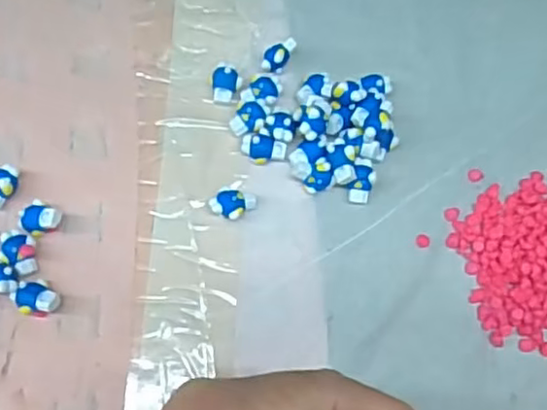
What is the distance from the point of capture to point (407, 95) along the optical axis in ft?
1.14

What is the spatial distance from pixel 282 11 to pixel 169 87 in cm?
7.7

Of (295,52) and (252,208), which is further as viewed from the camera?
(295,52)

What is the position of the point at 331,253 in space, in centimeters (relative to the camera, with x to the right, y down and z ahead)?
(2.8, 2.3, 31.5)

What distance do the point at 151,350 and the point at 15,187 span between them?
0.338 feet

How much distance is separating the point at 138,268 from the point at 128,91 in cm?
9.5

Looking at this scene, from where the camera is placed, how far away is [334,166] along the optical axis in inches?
12.48

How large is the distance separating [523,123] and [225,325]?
19.2cm

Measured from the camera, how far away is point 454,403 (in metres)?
0.30

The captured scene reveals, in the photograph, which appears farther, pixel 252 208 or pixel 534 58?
pixel 534 58

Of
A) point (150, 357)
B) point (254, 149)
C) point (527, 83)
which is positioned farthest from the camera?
point (527, 83)

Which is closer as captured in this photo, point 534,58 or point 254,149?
point 254,149

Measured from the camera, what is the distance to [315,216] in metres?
0.32

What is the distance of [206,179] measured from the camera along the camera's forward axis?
1.070ft

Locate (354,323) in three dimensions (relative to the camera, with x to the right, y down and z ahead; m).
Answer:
(0.038, 0.056, 0.305)

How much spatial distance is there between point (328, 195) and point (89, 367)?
139 mm

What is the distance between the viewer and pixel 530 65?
1.183 feet

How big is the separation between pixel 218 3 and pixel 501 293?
0.21 meters

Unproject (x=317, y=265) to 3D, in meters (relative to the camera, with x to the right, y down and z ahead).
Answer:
(0.021, 0.029, 0.312)

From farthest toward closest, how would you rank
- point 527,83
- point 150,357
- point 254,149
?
1. point 527,83
2. point 254,149
3. point 150,357

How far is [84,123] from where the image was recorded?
0.33 meters

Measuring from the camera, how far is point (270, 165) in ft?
1.07

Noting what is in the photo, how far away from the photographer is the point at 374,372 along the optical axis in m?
0.30
